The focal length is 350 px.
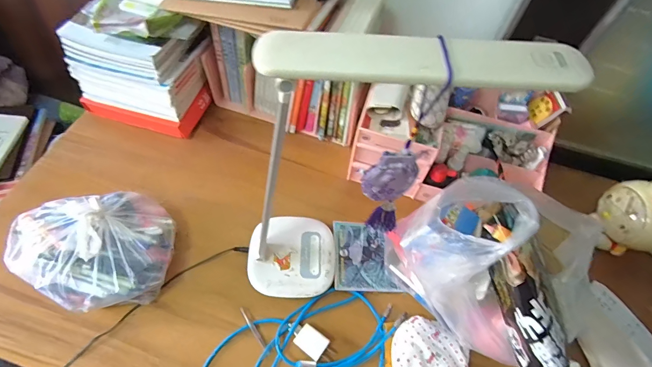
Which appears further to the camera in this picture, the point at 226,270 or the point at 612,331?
the point at 226,270

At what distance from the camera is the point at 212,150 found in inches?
29.54

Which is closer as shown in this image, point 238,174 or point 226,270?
point 226,270

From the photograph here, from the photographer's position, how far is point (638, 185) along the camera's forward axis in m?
0.61

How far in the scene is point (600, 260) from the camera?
676 mm

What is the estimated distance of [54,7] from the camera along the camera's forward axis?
2.744ft

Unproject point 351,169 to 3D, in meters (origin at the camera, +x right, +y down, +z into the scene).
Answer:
(0.050, -0.027, 0.691)

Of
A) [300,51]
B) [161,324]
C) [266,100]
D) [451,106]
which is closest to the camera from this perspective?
[300,51]

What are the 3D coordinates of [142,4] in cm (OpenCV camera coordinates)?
(-32.8, -31.9, 63.6)

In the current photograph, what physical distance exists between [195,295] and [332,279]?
0.23 metres

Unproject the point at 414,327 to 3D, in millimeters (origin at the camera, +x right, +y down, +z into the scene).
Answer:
(141, 229, 558)

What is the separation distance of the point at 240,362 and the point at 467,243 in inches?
15.17

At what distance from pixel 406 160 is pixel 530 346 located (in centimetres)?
26.0

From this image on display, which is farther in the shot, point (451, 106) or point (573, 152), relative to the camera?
point (573, 152)

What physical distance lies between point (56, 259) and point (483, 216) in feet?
2.10

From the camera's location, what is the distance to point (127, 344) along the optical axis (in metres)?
0.54

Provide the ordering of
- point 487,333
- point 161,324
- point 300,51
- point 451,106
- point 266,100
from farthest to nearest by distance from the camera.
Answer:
point 266,100, point 451,106, point 161,324, point 487,333, point 300,51

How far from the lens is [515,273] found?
0.40m

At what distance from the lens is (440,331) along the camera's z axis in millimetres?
561

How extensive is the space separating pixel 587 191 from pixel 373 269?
524 mm

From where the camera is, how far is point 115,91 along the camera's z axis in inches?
27.88

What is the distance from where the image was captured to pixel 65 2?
81.4cm

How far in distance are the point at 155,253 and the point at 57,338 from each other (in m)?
0.20
